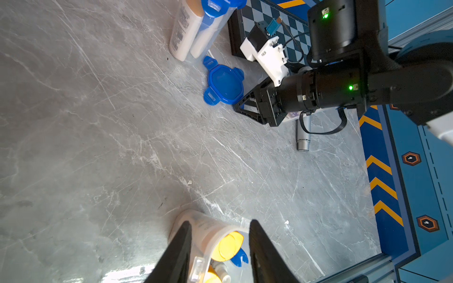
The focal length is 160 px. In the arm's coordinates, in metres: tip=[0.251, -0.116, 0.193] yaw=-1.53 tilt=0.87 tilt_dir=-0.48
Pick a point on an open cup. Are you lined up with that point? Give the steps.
Open cup: pixel (206, 232)
Spot straight below the gripper: (163, 201)
Gap right in the image: about 0.021 m
Gap up in the image: about -0.019 m
Image right, in the arm's axes = (cos(yaw), sin(yaw)) = (cos(-1.53), sin(-1.53)) = (0.041, -0.999)
Image up, in the arm's axes = (-sin(yaw), cos(yaw)) = (0.999, 0.041)
Move = gap right * image right + gap up * image up = 0.021 * (0.041, -0.999) + (-0.019) * (0.999, 0.041) = (-0.018, -0.022) m
Goal = tip + move = (0.251, -0.116) + (-0.018, -0.022) = (0.233, -0.138) m
Length of the move = sqrt((-0.018)^2 + (-0.022)^2) = 0.028 m
Lined up (within 0.02 m)? 0.028 >= 0.02, so no
